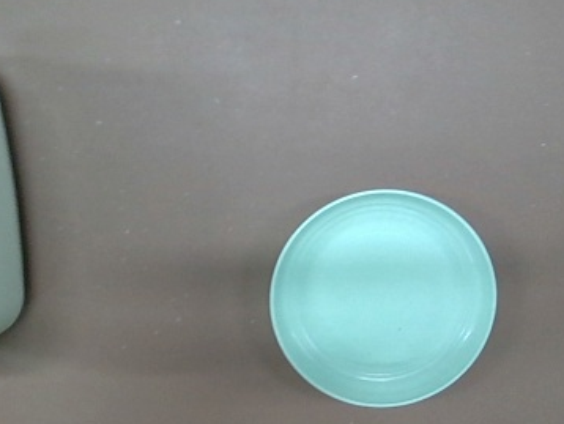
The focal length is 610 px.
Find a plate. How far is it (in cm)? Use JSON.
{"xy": [383, 289], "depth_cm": 55.7}
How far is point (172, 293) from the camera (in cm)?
56.5
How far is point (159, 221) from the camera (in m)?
0.55
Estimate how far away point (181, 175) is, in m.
0.54
